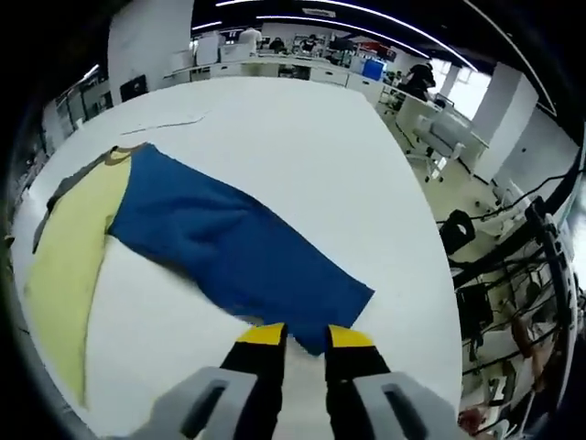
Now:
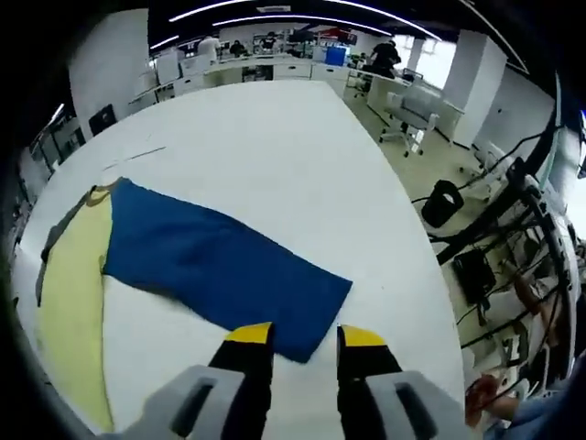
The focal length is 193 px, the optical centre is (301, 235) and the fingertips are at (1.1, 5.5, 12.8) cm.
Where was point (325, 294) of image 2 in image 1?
[343, 298]
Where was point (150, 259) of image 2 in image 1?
[161, 228]
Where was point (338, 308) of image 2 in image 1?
[356, 315]
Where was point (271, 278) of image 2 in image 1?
[288, 271]
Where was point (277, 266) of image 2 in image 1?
[297, 260]
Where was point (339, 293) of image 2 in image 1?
[358, 300]
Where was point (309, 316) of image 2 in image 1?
[323, 319]
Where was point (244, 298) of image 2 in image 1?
[255, 287]
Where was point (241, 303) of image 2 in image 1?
[251, 292]
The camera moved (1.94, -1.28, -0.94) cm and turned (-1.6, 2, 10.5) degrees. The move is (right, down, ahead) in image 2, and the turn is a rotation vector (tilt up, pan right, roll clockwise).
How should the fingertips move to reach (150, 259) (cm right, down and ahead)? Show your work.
Same point in image 1: (161, 228)
Lens distortion: too large to triangulate
Depth by eye ≈ 17.9 cm
Right of the camera ≈ -18.2 cm
Down from the camera ≈ 2.9 cm
From the fingertips = (right, down, depth) − fingertips = (-18.2, 2.9, 17.9) − (1.1, 5.5, 12.8) = (-19.3, -2.6, 5.1) cm
Between the fingers? no
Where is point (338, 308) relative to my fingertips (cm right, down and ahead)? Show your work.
Same point in image 1: (356, 315)
Lens distortion: too large to triangulate
Depth by eye ≈ 16.8 cm
Right of the camera ≈ 3.4 cm
Down from the camera ≈ 6.7 cm
From the fingertips = (right, down, depth) − fingertips = (3.4, 6.7, 16.8) − (1.1, 5.5, 12.8) = (2.3, 1.2, 4.0) cm
Between the fingers? no
